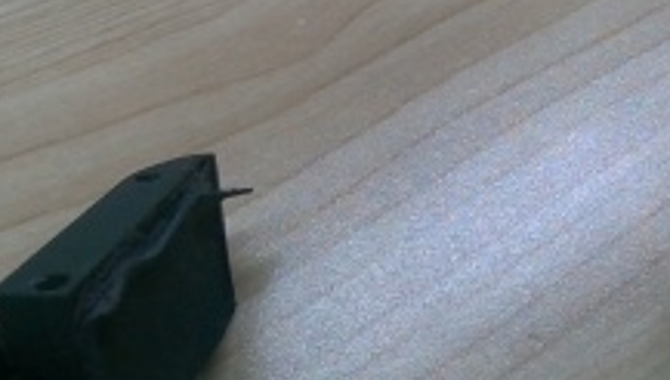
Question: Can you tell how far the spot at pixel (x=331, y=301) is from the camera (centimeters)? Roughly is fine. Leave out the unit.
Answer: 10

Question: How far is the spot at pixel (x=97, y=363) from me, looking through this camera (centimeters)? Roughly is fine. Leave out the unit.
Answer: 7

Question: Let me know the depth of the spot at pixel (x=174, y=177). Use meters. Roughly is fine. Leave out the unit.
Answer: 0.08

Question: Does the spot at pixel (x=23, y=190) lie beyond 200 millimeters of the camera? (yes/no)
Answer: No

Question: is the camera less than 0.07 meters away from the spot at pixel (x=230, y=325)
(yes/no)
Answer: No

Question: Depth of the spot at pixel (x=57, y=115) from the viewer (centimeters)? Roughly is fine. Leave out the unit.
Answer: 12

